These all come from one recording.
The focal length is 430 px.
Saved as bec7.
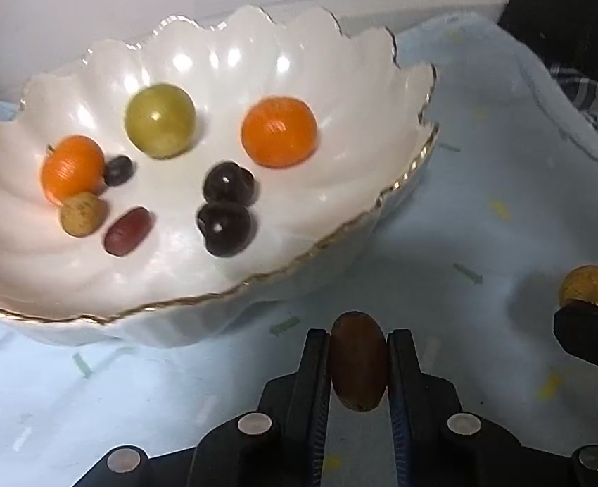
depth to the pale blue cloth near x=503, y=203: 230 mm
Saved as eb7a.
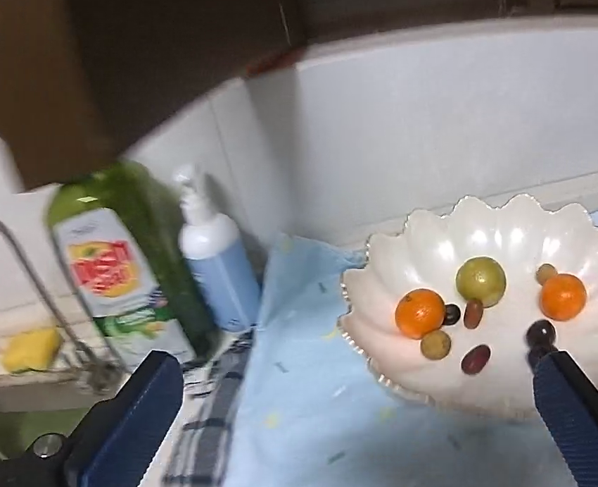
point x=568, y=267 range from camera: 378 mm
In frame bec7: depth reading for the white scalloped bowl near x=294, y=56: 296 mm
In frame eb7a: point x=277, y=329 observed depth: 447 mm
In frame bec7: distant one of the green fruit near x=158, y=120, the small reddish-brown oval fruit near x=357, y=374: The green fruit
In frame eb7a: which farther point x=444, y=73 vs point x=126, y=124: Point x=444, y=73
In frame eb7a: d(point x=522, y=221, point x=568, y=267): 73 mm
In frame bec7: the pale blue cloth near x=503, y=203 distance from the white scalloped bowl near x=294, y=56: 180 mm
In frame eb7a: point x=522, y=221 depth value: 421 mm
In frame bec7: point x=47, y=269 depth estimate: 210 mm
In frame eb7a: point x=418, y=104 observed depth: 410 mm
